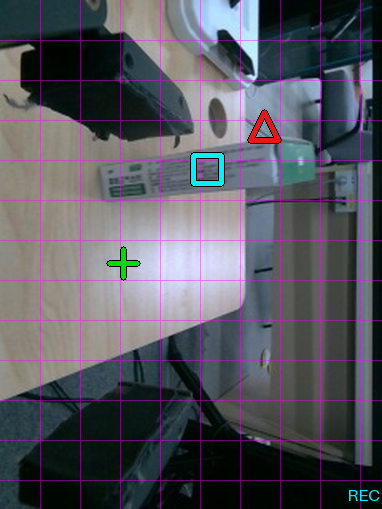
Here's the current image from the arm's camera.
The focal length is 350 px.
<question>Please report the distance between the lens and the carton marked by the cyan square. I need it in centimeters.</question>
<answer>21.4 cm</answer>
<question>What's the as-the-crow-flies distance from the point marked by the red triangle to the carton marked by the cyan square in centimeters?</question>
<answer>226.8 cm</answer>
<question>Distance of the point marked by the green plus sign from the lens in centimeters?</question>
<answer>29.2 cm</answer>
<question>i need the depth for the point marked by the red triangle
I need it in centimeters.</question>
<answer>227.6 cm</answer>
